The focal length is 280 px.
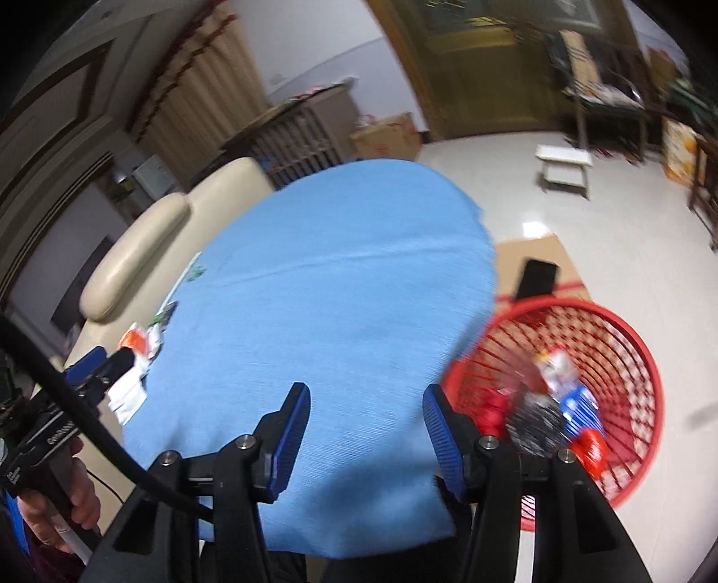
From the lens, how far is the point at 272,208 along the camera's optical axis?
712 mm

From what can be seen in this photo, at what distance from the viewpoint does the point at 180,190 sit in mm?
3538

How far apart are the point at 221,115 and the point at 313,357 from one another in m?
3.600

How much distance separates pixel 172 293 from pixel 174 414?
502mm

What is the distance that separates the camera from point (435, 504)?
20.9cm

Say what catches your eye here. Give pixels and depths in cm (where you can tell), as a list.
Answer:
- basket (628, 359)
- black bag (536, 419): 20.8 cm

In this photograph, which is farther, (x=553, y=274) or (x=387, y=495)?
(x=553, y=274)

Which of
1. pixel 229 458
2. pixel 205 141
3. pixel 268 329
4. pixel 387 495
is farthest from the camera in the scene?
pixel 205 141

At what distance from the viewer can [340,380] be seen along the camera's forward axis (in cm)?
26.3

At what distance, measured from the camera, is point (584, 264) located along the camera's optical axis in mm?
823

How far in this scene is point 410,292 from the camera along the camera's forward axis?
0.969 feet

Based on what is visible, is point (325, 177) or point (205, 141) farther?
point (205, 141)

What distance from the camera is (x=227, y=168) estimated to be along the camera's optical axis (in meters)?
0.916

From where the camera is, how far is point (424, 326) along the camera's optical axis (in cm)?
26.0

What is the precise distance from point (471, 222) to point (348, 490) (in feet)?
1.104

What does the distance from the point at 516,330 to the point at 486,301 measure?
0.064 meters

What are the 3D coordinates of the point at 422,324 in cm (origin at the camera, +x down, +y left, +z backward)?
(0.9, -5.7, -26.3)

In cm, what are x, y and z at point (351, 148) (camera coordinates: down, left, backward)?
(-141.2, 9.9, -202.0)
